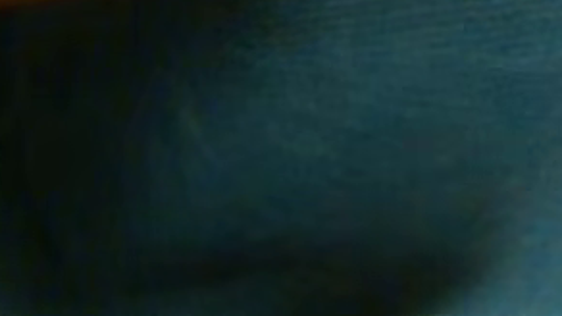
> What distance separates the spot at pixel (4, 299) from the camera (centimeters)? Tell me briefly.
From the lens, the spot at pixel (4, 299) is about 8.5 cm away.
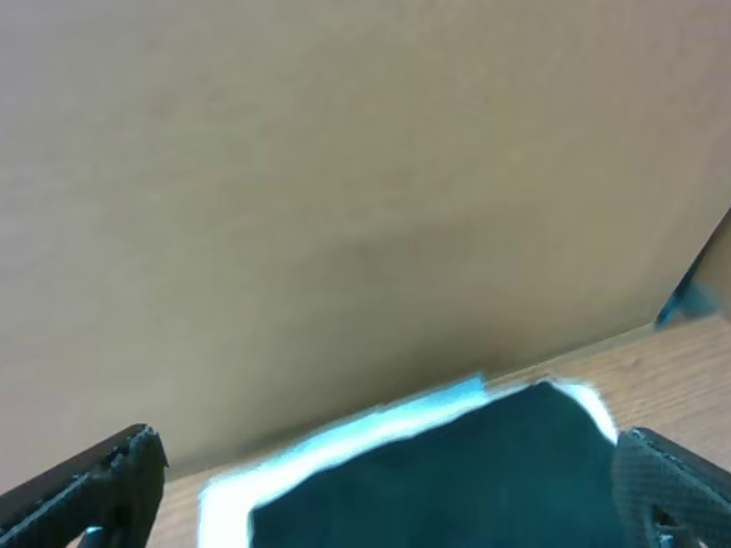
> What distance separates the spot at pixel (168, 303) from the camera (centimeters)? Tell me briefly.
From the lens, the spot at pixel (168, 303) is about 29.3 cm away.
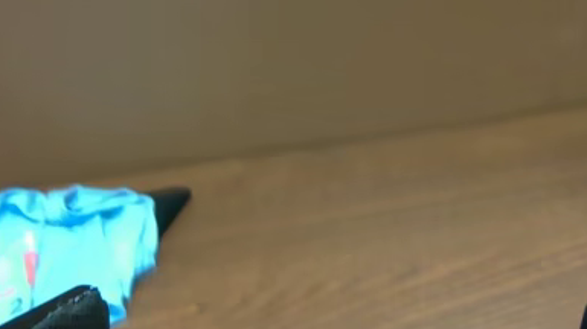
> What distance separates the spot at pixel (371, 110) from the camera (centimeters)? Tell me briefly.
From the lens, the spot at pixel (371, 110) is about 61.6 cm away.
